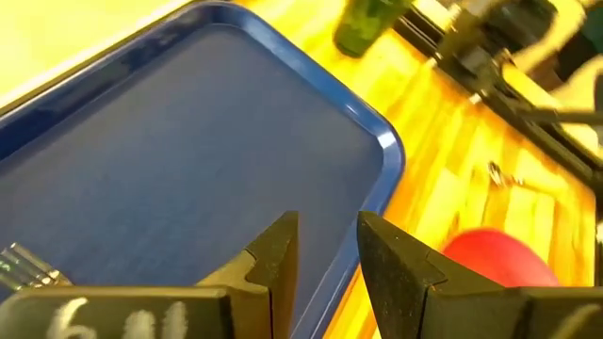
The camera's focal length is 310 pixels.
1. Which side of the fingers is the fork at (x=25, y=272) on, and how far over?
(A) left 23.9 cm (B) right 23.9 cm
(A)
2. tcp to the fork at (x=25, y=272) along the approach axis, how far
(A) 15.2 cm (B) 10.8 cm (C) 29.9 cm (D) 21.3 cm
(B)
3. Tell me whether the hand should shift up or down, as the wrist camera sees it, to point at the fork at (x=25, y=272).
(A) up (B) down
(B)
